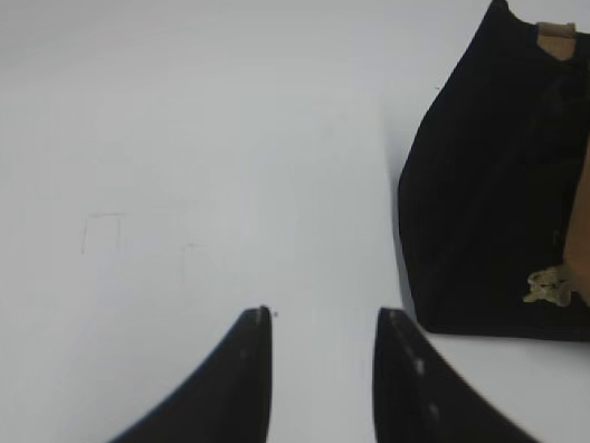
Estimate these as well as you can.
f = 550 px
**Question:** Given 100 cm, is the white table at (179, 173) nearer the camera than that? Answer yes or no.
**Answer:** Yes.

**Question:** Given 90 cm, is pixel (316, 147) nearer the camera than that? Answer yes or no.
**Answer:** Yes.

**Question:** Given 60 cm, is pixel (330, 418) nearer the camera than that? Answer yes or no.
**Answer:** Yes.

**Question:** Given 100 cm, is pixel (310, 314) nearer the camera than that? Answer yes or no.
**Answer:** Yes.

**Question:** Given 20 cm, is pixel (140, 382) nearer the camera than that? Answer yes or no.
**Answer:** No.

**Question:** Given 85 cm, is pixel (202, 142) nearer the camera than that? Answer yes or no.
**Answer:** Yes.

